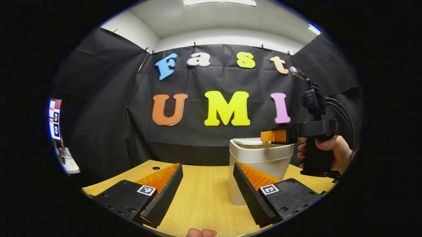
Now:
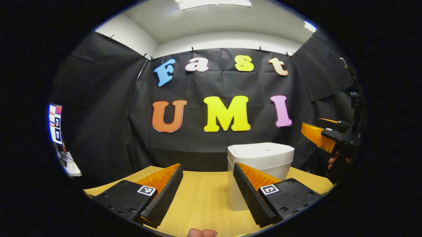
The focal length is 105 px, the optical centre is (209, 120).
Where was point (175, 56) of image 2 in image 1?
[177, 50]
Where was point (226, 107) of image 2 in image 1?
[227, 102]
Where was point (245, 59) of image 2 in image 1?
[247, 56]
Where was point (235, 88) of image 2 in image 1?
[236, 83]
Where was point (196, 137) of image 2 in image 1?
[196, 131]
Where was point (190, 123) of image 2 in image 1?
[190, 116]
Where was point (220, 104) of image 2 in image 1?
[221, 99]
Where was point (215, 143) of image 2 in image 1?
[215, 137]
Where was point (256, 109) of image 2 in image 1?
[256, 105]
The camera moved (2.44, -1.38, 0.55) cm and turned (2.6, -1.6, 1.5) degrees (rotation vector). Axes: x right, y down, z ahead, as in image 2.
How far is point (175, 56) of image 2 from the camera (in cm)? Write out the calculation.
Same point in image 1: (177, 50)
Lens distortion: too large to triangulate
Depth by eye ≈ 85.8 cm
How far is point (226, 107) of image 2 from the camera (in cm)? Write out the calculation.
Same point in image 1: (227, 102)
Lens distortion: small
With the camera's turn undone = (227, 102) rotated by (-2.6, 1.6, -1.5) degrees = (229, 106)
Shift in x = 229 - 226 = 3 px, too small to triangulate
Depth by eye ≈ 76.0 cm
